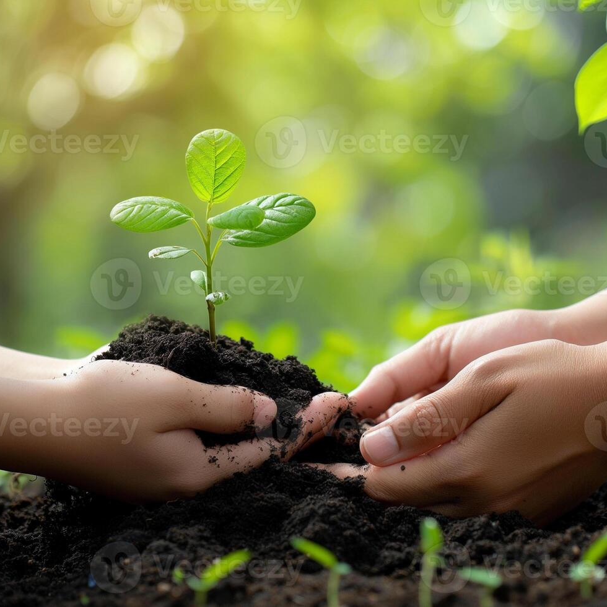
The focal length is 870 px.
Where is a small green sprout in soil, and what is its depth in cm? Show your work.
Location: (231, 225)
Endpoints: (115, 222), (306, 200)
Apparent size = sqrt((306 - 115)^2 + (222 - 200)^2) = 192 px
Real size: about 8.6 cm
Depth = focal length * real size / apparent size = 870 * 8.6 / 192 = 39.0 cm
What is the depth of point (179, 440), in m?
0.363
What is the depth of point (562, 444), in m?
0.374
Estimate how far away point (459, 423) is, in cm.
37.7
